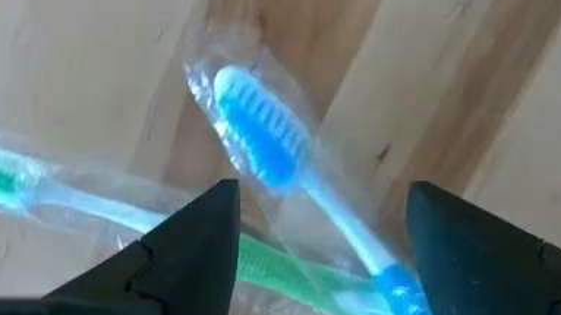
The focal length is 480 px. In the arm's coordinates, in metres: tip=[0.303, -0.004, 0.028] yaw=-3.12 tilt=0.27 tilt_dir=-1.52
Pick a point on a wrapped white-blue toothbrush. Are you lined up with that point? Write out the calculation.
Wrapped white-blue toothbrush: pixel (274, 145)
Spot straight below the gripper: (317, 192)
Error right in the image ≈ -0.011 m
Error up in the image ≈ 0.013 m
Image right, in the arm's axes = (cos(yaw), sin(yaw)) = (cos(-3.12), sin(-3.12)) = (-1.000, -0.022)
Image up, in the arm's axes = (-sin(yaw), cos(yaw)) = (0.022, -1.000)
Move = error right × image right + error up × image up = -0.011 × (-1.000, -0.022) + 0.013 × (0.022, -1.000) = (0.011, -0.013) m
Goal = tip + move = (0.303, -0.004) + (0.011, -0.013) = (0.314, -0.017) m
Distance to move = √(0.011² + (-0.013)²) = 0.017 m
Lined up (within 0.02 m)? 0.017 < 0.02, so yes
